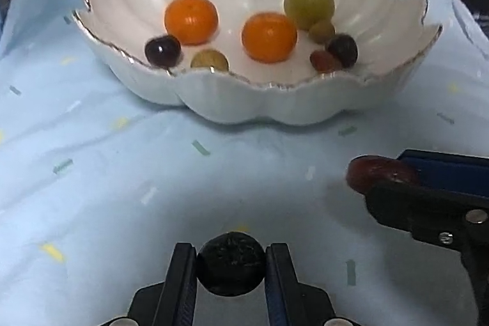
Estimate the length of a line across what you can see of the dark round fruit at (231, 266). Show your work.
Real span: about 2.0 cm
Edges: (231, 232), (231, 296)
Span in the image = 296 - 232 = 64 px
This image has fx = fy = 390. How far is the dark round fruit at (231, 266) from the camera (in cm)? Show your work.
Distance = focal length * real span / span in the image = 390 * 2.0 / 64 = 12.2 cm
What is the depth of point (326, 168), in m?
0.241
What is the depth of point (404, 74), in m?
0.217
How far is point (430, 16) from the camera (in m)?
0.415
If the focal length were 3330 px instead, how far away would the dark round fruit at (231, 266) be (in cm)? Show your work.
Distance = focal length * real span / span in the image = 3330 * 2.0 / 64 = 104.1 cm
